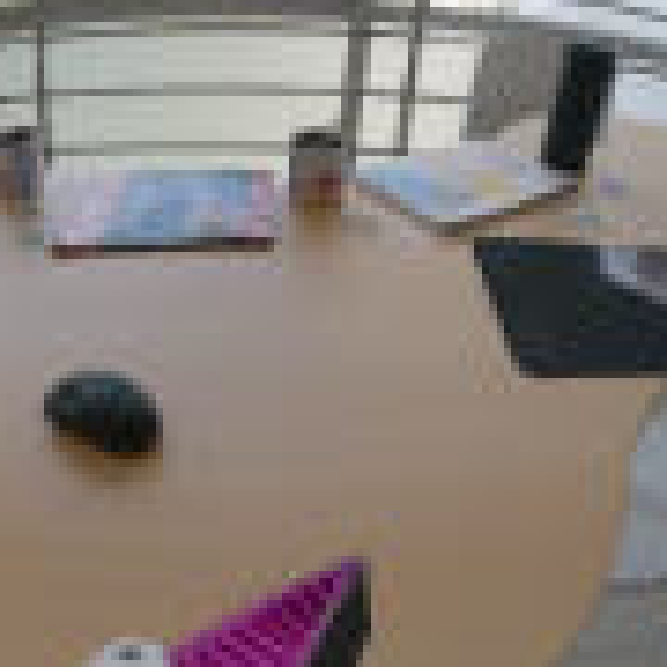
Question: Is it the case that the spot near (211,433) is closer to the camera than the dark mat near (618,307)? (yes/no)
Answer: yes

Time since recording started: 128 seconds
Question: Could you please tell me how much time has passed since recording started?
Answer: 128 seconds

Question: Identify the one closer to the camera: point (418,478) or point (92,92). Answer in a sentence.
Answer: In the depth comparison of point (418,478) and point (92,92), the closer one is point (418,478).

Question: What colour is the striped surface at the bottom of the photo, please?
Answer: Magenta and dark purple

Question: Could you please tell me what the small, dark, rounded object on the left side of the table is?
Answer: A computer mouse

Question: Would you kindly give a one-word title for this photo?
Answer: Tabletop

Question: Point (478,478) and point (559,596): which one is nearer to the camera? Answer in a sentence.
Answer: Comparing point (478,478) with point (559,596), the nearer to the camera is point (559,596).

Question: Depth of the mouse near (107,411) from the viewer? I need it in centimetres. Answer in a sentence.
Answer: The distance between the lens and the mouse near (107,411) is 47.4 centimeters.

